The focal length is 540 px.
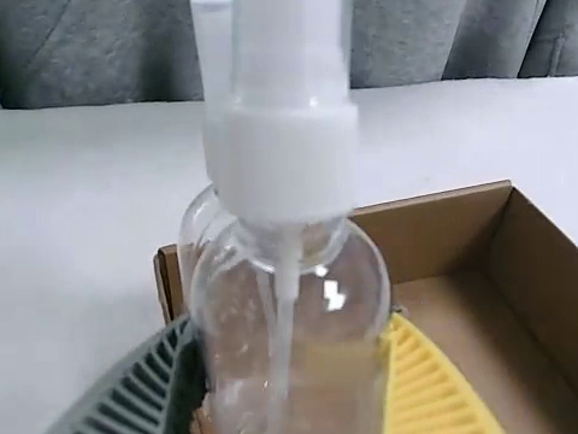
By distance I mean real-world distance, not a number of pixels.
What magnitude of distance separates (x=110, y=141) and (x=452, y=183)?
0.217 metres

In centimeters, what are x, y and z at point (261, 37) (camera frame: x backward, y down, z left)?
(-8.5, -2.7, 0.4)

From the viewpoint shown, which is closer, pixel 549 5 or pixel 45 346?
pixel 45 346

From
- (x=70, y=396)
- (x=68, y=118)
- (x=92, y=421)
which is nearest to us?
(x=92, y=421)

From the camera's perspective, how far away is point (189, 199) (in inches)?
12.32

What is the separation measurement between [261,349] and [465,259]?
18.2 centimetres

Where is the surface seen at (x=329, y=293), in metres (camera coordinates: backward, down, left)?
(-0.100, 0.014, -0.007)

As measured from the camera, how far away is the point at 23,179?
315mm

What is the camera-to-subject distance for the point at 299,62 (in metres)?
0.086

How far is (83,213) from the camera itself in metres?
0.297

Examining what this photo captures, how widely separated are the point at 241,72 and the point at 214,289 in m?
0.041

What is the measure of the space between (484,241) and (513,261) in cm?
1.6

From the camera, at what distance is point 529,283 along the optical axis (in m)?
0.236

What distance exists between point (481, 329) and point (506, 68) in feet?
0.866

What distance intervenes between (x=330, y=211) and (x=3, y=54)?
13.08 inches

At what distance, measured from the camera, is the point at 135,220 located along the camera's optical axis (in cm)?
29.6

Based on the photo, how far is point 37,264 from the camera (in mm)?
266

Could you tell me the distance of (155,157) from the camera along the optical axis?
0.341m

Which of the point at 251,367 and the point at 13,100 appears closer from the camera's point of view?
the point at 251,367

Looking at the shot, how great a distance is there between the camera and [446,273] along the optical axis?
26.5 cm

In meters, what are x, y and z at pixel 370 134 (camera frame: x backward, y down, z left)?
(-0.377, -0.056, -0.055)

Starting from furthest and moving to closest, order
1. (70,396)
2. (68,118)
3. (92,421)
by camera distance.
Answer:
(68,118)
(70,396)
(92,421)

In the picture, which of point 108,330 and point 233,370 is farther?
point 108,330
